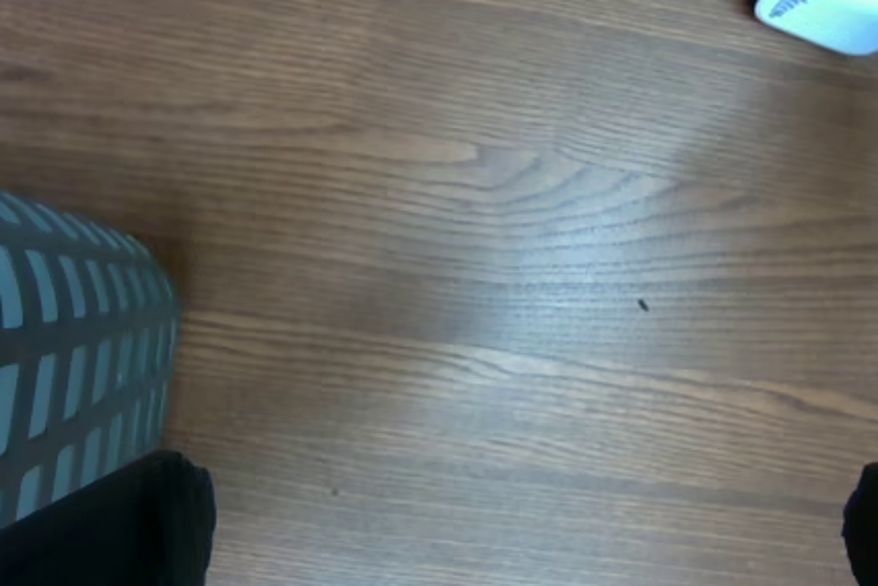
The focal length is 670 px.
Aligning the TCP with the grey ribbed basket at x=54, y=335 requires a shift to the left.
The distance from the camera to the grey ribbed basket at x=54, y=335 is 21 cm.
